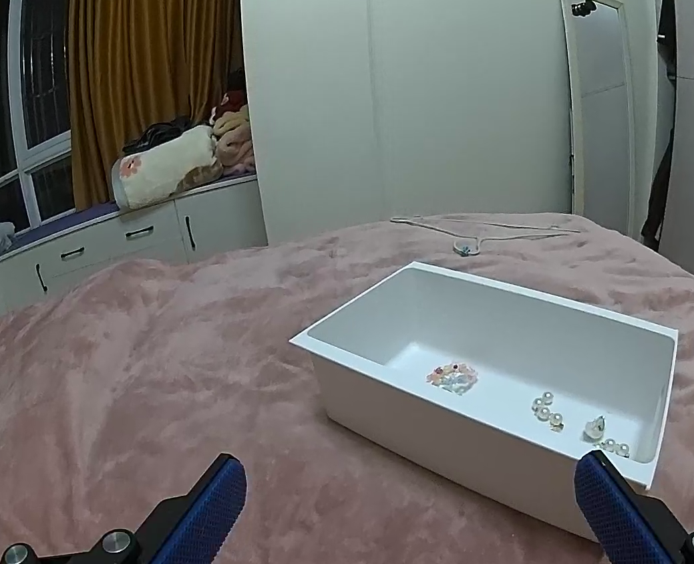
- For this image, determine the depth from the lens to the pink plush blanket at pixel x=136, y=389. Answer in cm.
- Approximately 42cm.
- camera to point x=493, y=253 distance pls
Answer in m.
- 0.66m from the camera.
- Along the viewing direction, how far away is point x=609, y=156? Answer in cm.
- Roughly 148cm.
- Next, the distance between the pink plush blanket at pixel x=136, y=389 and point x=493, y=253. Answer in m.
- approx 0.57m
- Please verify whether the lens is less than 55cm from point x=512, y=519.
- yes
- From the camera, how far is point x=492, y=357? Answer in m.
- It's about 0.41m away.
